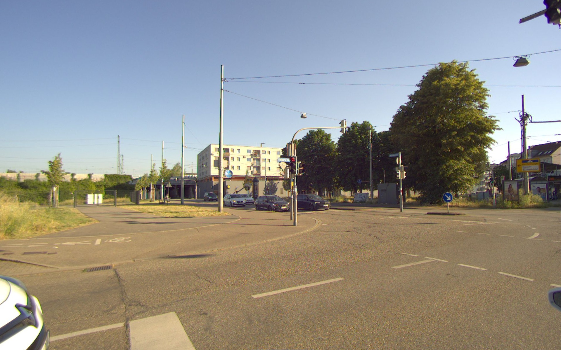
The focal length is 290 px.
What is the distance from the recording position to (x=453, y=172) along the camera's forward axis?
102ft

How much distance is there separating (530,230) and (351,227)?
19.1 feet

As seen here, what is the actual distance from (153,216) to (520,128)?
33422mm

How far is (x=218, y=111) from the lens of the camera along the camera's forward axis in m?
21.2

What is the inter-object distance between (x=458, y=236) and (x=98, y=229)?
12.8m

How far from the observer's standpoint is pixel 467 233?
30.1 feet

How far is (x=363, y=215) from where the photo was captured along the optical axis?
16.8 metres

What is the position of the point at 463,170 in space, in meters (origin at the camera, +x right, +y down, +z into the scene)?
(19.60, -0.67, 31.21)

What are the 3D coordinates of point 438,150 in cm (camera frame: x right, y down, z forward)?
(1737, -284, 3213)

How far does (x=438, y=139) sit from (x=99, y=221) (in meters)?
31.5

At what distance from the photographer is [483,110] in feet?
108

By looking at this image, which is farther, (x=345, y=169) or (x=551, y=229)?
(x=345, y=169)

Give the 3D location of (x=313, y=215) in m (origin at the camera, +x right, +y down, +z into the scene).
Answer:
(1.96, 2.31, 18.17)

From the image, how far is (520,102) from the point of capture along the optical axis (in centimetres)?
2822

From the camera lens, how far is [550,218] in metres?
12.5

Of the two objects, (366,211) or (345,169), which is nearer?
(366,211)

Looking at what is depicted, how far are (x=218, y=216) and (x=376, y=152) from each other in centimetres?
4104

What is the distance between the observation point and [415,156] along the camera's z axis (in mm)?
37526

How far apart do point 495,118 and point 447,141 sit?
7.51 meters

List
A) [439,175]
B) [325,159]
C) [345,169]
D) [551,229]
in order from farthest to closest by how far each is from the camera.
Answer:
[325,159]
[345,169]
[439,175]
[551,229]

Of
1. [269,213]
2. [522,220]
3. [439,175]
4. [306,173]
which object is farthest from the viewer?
[306,173]

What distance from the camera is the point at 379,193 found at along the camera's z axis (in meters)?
38.0

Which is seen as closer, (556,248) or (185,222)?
(556,248)
